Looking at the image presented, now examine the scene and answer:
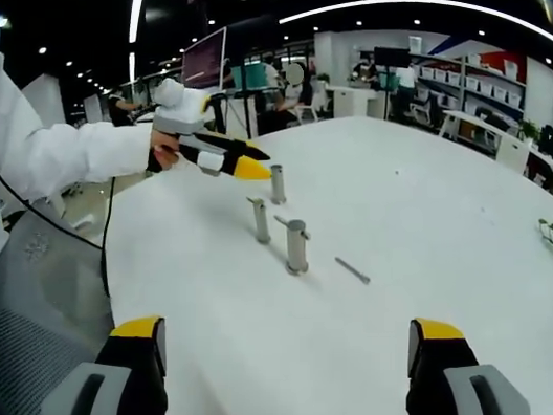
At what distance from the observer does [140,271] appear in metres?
0.265

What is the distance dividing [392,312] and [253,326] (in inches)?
5.66

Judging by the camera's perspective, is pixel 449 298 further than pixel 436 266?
No

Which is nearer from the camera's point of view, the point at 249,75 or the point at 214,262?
the point at 214,262

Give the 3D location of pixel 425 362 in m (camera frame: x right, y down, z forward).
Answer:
(0.059, 0.059, 0.056)

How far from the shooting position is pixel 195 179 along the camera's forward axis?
19.81 inches

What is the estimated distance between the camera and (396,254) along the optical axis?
0.256 m

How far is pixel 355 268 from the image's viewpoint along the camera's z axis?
9.67 inches

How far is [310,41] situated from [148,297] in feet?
22.243

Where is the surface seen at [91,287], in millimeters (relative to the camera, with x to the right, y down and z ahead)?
(-280, 114, 230)

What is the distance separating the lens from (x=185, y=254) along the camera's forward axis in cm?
29.2

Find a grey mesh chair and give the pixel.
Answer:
(22, 312)

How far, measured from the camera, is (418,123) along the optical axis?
368.0 centimetres

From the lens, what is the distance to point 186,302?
0.223 meters

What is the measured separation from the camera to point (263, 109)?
246.6 centimetres

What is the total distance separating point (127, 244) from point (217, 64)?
2.085ft

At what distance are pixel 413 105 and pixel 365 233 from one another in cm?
490.4

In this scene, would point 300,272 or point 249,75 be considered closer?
point 300,272
